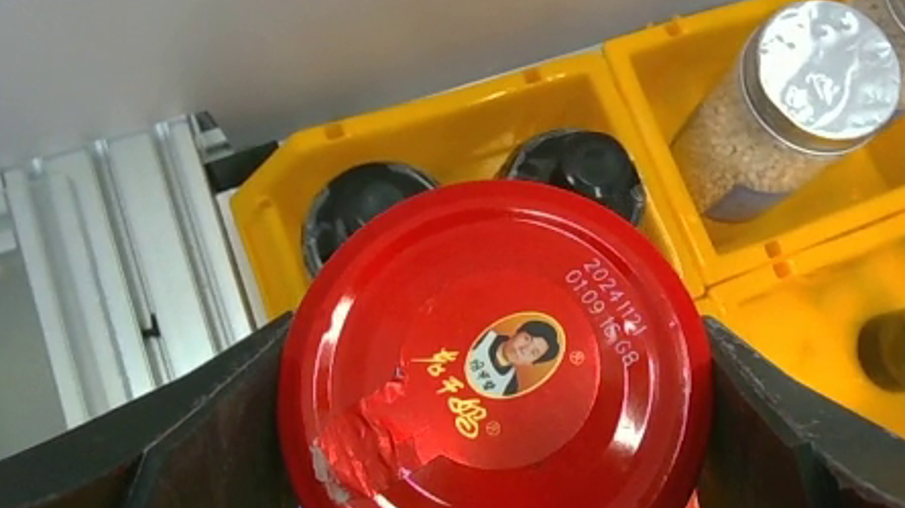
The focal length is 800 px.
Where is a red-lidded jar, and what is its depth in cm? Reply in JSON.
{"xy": [495, 374], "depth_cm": 11.3}
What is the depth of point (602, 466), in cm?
11.1
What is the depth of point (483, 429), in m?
0.11
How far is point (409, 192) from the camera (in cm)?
26.8
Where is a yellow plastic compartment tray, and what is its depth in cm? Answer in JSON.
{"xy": [666, 66], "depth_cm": 38.1}
